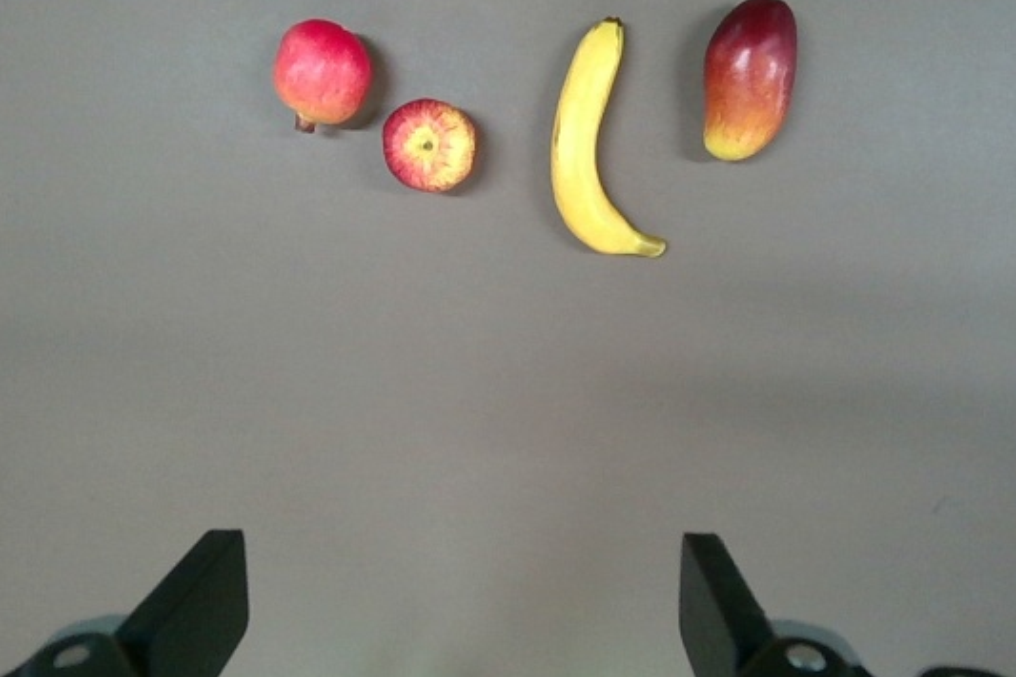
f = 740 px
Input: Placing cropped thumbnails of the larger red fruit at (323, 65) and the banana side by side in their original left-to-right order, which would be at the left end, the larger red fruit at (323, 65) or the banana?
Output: The larger red fruit.
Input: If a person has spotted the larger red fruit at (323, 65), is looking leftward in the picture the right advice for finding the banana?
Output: No.
